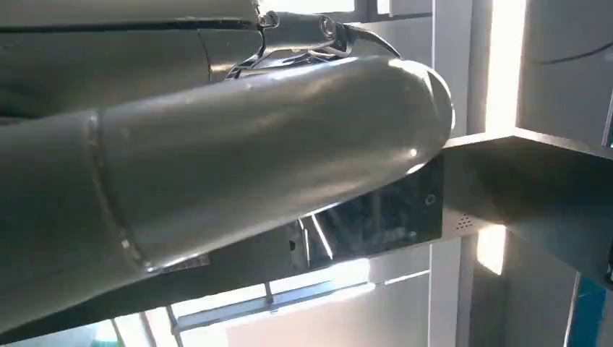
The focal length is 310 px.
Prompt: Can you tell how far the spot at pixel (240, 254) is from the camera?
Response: Roughly 14in.

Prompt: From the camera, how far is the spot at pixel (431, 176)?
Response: Roughly 16in.

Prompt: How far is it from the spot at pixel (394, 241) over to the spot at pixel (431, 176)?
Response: Roughly 4in.

